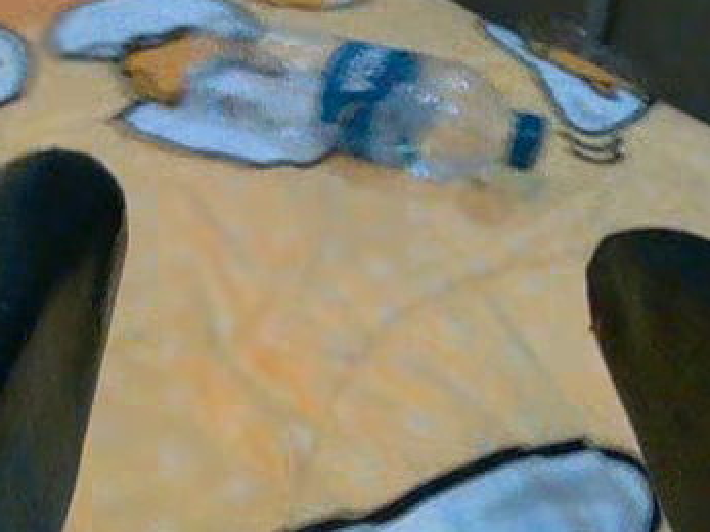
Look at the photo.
Pixel (140, 457) has a depth from the camera of 284 millimetres.
Of the bottle located at (350, 105) and pixel (395, 459), the camera is farther from the bottle located at (350, 105).
The picture puts pixel (430, 80) at a depth of 426 millimetres.
From the camera's viewpoint, the farther of pixel (629, 168) and pixel (618, 271) is pixel (629, 168).
